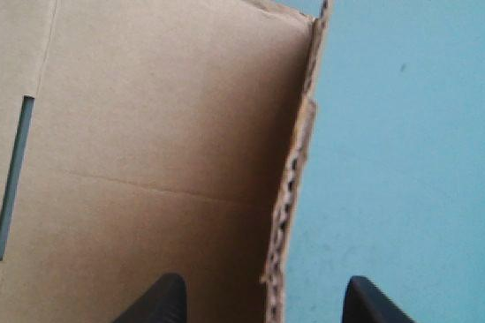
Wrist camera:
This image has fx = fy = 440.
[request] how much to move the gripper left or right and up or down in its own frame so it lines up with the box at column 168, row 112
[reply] Left: 3.8 cm, then up: 4.1 cm.
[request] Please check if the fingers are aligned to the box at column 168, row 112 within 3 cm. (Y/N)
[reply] N.
